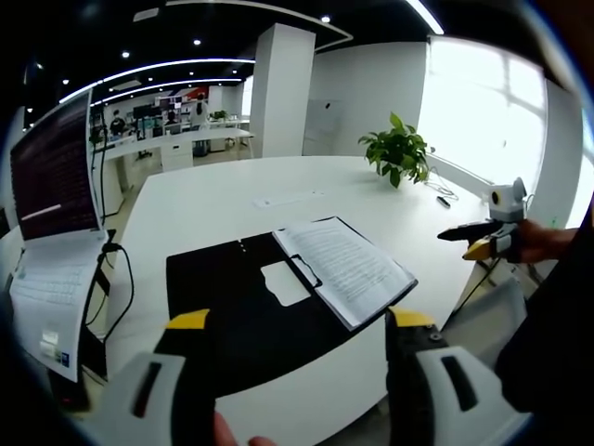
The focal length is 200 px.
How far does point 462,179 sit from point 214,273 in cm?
257.0

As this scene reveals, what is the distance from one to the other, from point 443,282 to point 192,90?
26.572 ft

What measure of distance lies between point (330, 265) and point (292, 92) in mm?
2964

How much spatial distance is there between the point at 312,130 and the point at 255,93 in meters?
1.359

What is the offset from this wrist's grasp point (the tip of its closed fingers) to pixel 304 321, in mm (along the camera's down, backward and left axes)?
(104, -180, -6)

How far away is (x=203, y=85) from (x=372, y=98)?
20.502 ft

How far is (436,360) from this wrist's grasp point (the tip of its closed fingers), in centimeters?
8.5

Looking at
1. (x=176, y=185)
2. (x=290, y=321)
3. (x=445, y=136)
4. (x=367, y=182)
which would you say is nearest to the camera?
(x=290, y=321)

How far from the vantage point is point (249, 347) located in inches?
9.61

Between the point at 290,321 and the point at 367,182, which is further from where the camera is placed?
the point at 367,182

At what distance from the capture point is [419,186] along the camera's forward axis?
108.6cm

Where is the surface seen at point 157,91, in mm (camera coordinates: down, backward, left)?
(-4685, -4333, 5041)

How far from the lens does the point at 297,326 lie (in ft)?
0.943

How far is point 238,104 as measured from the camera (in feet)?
20.250

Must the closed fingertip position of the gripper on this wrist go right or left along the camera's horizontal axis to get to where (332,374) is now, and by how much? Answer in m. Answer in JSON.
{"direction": "right", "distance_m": 0.045}

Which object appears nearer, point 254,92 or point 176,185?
point 176,185

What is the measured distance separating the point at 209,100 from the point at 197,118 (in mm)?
3263

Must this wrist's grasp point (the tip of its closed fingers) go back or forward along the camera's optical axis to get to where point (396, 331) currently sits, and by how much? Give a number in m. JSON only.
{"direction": "back", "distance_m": 0.040}

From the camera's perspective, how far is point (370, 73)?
2213mm

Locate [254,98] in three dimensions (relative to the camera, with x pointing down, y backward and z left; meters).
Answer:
(-2.024, -2.636, 0.718)

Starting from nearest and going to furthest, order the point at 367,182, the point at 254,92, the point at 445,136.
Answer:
1. the point at 367,182
2. the point at 445,136
3. the point at 254,92

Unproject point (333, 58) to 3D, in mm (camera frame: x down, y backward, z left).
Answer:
(-3028, -2592, -629)

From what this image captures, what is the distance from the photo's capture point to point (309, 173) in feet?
3.191

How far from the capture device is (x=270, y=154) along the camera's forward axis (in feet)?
9.595

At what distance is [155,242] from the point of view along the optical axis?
40.8 cm

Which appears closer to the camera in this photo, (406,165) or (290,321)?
(290,321)

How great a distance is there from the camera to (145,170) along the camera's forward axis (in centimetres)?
316.8
